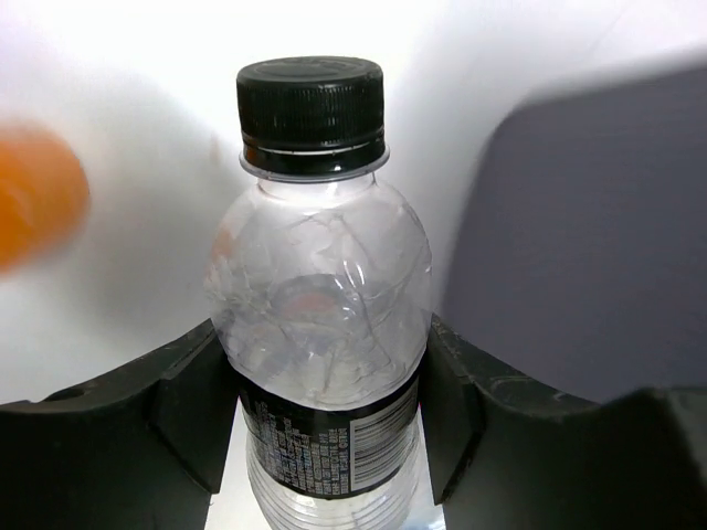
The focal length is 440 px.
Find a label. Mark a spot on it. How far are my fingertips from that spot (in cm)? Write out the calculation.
Where the fingertips would meet: at (329, 318), depth ~ 14.9 cm
Label: at (323, 453), depth ~ 10.2 cm
Ahead = object depth - fingertip depth = 10.2 - 14.9 = -4.7 cm
Right of the fingertips ~ 0.0 cm
Down from the fingertips ~ 2.7 cm
Straight-line distance = sqrt(ahead**2 + right**2 + down**2) = sqrt((-4.7)**2 + 0.0**2 + 2.7**2) = 5.4 cm
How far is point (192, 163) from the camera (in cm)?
22.2
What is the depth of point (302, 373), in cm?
9.2
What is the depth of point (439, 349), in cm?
10.4
